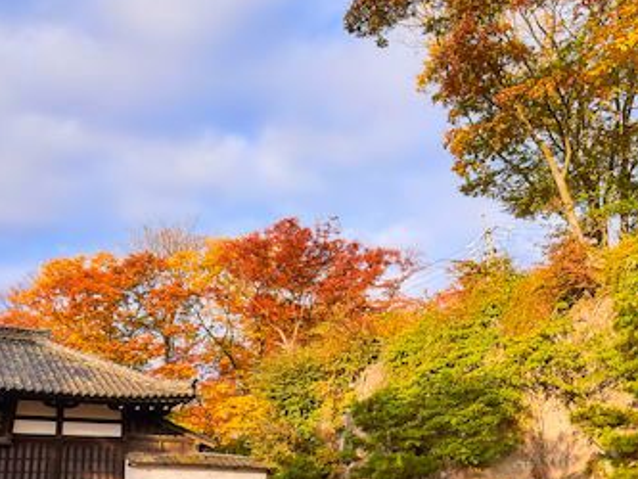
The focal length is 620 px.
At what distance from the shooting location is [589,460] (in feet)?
42.9

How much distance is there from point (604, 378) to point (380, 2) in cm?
1197

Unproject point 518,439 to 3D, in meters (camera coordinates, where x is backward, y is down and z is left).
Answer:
(-14.29, 4.70, -4.62)

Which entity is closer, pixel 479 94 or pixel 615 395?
pixel 615 395

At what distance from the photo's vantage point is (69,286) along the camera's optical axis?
28499 mm

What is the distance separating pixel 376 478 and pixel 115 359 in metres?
17.3

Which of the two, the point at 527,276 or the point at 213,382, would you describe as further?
the point at 213,382

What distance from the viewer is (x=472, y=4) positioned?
1687 cm

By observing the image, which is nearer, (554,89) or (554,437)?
(554,437)

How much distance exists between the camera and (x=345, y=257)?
1001 inches

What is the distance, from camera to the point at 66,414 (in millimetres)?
15448

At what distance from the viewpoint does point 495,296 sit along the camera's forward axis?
1623 centimetres

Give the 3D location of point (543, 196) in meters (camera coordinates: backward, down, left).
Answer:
(-20.22, -1.30, -7.10)

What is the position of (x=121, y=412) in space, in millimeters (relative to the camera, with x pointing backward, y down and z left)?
(-16177, 4656, 5289)

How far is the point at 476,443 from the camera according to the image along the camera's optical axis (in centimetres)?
1348

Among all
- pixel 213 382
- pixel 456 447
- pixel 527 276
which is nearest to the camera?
pixel 456 447

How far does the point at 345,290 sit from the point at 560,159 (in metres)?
9.20

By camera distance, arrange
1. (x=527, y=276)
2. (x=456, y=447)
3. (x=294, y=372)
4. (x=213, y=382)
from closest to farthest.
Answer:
(x=456, y=447)
(x=527, y=276)
(x=294, y=372)
(x=213, y=382)

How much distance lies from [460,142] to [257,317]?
446 inches

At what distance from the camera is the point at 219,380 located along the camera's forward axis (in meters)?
26.1

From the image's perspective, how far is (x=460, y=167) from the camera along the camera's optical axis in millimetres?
20178

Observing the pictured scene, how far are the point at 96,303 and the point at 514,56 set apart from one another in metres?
20.8

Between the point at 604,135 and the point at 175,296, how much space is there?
1879 centimetres
